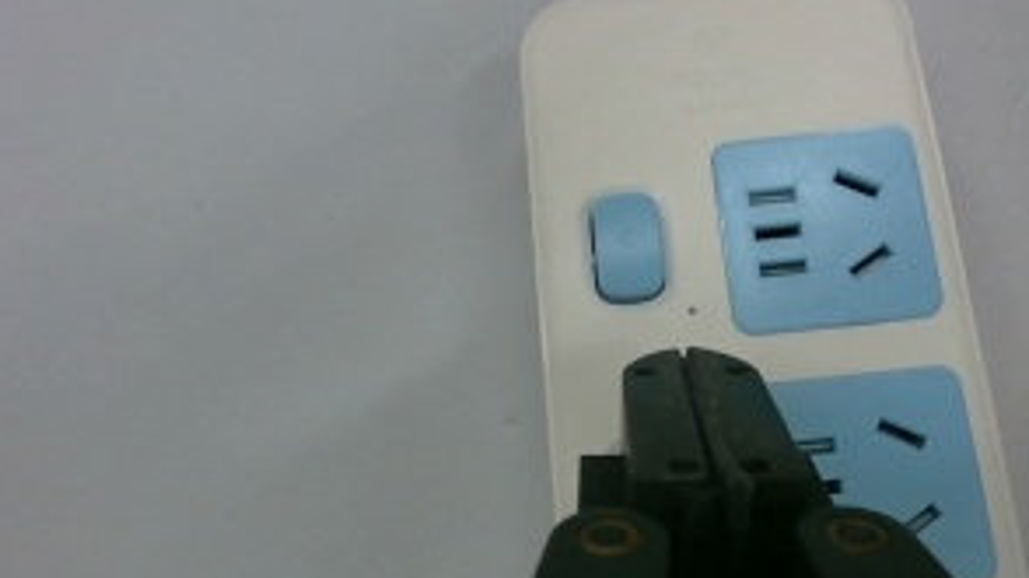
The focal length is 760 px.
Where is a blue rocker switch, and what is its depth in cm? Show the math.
Pixel: (624, 218)
Edges: (623, 193), (631, 301)
Span in the image = √((631 − 623)² + (301 − 193)²) = 108 px
Actual span ≈ 1.9 cm
Distance from the camera = focal length × actual span / span in the image = 760 × 1.9 / 108 = 13.4 cm
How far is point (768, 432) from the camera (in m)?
0.08
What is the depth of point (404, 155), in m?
0.17
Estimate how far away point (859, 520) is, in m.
0.07
